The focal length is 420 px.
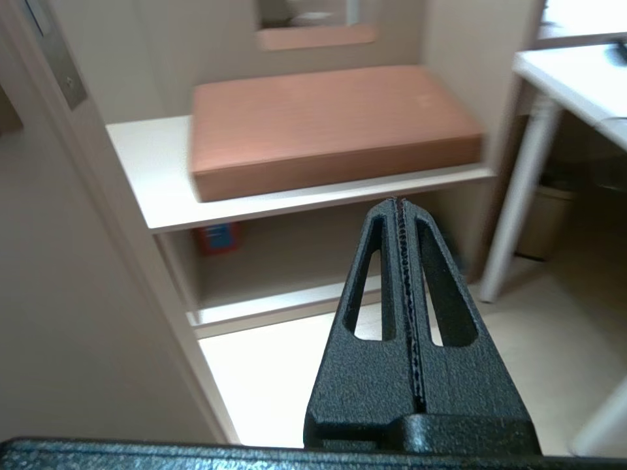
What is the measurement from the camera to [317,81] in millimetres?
1189

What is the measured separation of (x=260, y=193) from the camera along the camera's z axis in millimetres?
969

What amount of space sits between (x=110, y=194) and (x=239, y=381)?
79.5 centimetres

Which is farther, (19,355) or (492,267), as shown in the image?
(492,267)

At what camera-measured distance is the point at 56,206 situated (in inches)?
16.62

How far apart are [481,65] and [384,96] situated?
26.3 cm

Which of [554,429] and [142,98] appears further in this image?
[142,98]

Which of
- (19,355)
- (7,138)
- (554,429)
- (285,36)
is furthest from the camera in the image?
(285,36)

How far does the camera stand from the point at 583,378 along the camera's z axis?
1.016 metres

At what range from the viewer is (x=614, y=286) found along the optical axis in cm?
120.2

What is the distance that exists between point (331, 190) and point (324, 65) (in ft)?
1.628

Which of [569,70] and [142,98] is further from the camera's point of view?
[142,98]

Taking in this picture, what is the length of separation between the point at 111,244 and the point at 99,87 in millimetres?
920

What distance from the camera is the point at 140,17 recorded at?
109.5 cm

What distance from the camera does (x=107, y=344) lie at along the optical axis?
1.937 feet

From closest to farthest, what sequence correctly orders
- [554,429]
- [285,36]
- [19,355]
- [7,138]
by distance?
[7,138]
[19,355]
[554,429]
[285,36]

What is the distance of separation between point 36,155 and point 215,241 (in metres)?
0.941

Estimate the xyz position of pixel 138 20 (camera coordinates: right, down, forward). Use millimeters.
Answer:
(-433, -536, 1097)

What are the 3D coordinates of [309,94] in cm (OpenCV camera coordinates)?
(-0.7, -37.7, 113.6)

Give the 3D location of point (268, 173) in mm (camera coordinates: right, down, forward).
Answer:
(-97, -133, 939)

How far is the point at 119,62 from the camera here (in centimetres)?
116.1

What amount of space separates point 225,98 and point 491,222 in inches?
31.18

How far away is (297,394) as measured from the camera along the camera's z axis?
1.063 meters
